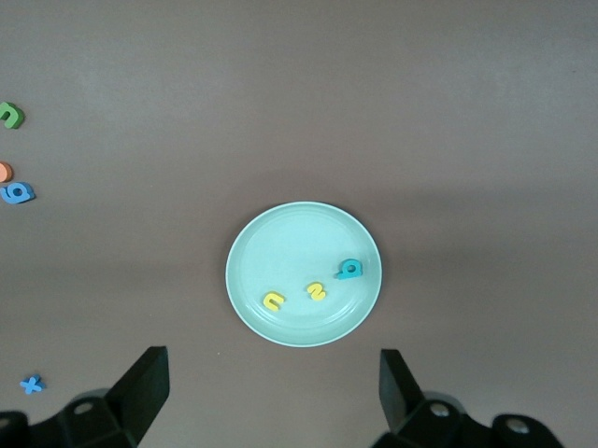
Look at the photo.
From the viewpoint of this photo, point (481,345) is 20 in away.
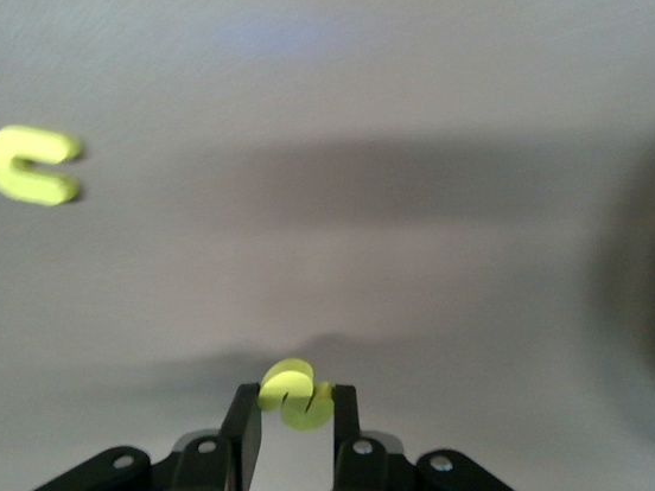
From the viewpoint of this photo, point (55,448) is 8 in away.
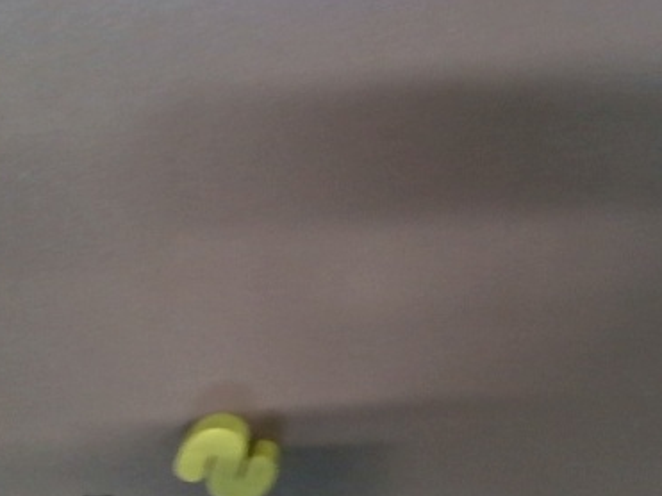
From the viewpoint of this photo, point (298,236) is 6 in away.
